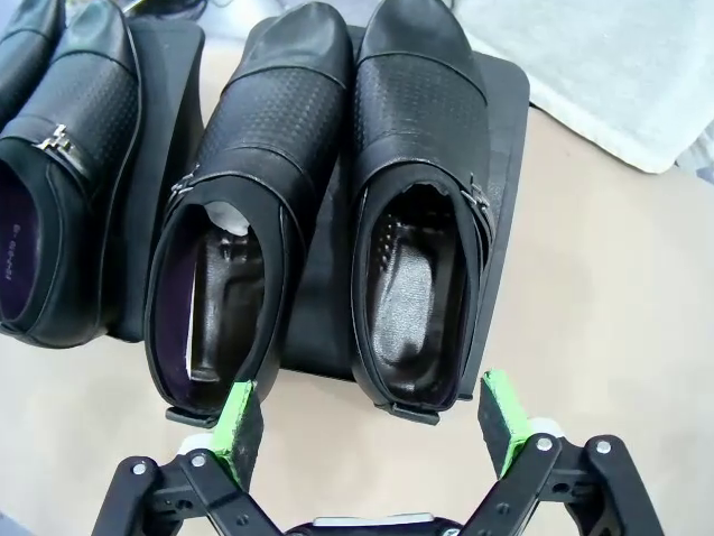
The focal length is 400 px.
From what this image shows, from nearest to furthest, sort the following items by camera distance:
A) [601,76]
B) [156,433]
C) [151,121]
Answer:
[151,121], [156,433], [601,76]

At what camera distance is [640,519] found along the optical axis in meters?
0.06

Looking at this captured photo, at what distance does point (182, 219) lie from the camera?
7.07 inches

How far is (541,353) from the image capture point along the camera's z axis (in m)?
0.34

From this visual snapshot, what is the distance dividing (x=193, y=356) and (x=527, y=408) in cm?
28.6

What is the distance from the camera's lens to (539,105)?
379 mm

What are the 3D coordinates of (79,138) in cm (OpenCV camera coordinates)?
(-17.1, -8.2, 19.8)

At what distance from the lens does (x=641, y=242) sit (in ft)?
1.20

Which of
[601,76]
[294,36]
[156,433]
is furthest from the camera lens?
[601,76]

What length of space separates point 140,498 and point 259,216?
0.387 ft

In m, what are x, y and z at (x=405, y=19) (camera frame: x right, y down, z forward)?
(0.029, -0.154, 0.217)

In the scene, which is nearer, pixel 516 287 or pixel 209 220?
pixel 209 220

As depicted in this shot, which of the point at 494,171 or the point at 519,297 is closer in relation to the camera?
the point at 494,171

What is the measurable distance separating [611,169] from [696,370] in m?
0.26

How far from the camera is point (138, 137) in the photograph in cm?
25.0

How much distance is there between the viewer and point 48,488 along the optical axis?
28.9cm

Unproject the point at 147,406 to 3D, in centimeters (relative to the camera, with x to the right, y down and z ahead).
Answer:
(-18.9, 12.2, 31.5)

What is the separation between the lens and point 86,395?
312 millimetres

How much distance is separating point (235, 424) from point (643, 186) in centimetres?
47.7

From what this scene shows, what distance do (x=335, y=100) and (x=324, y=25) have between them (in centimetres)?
6.2

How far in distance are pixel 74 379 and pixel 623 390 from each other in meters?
0.55

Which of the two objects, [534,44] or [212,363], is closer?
[212,363]

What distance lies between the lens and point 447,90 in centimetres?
19.9
